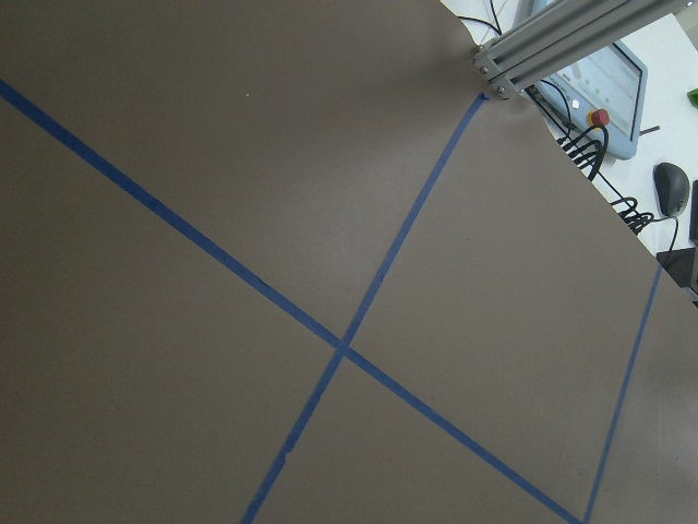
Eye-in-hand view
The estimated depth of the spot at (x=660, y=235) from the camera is 94.5 cm.
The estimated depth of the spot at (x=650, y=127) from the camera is 98.1 cm.
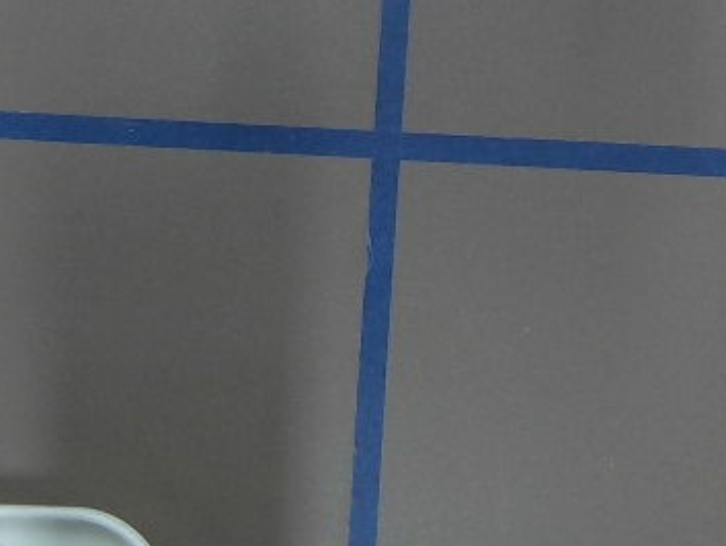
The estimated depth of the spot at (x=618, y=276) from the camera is 33.8 cm.
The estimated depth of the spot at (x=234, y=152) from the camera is 33.9 cm.
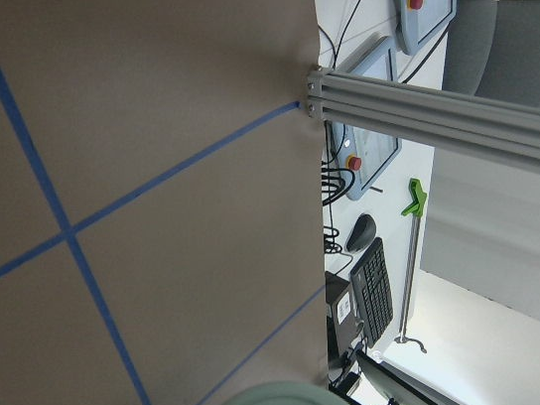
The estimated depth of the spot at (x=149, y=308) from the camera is 54.9 cm.
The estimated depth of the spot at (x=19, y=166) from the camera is 37.8 cm.
